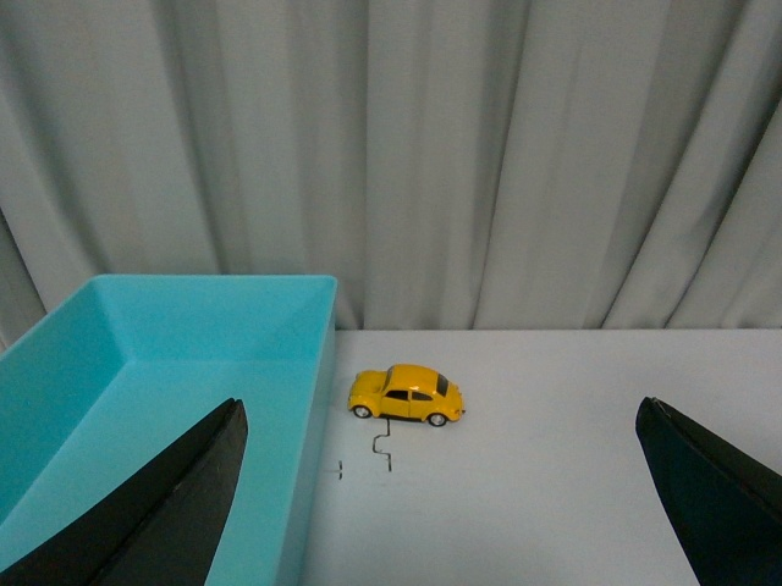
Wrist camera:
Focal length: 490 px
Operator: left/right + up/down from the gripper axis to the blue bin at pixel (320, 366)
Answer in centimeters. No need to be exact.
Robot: 6 centimeters left, then 15 centimeters down
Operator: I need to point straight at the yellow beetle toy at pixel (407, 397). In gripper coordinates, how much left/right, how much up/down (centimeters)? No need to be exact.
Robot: 1 centimeter right and 22 centimeters down
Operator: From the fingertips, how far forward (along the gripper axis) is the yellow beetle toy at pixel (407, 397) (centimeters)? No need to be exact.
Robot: 25 centimeters
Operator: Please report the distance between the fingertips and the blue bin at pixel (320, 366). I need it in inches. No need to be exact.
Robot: 11 inches
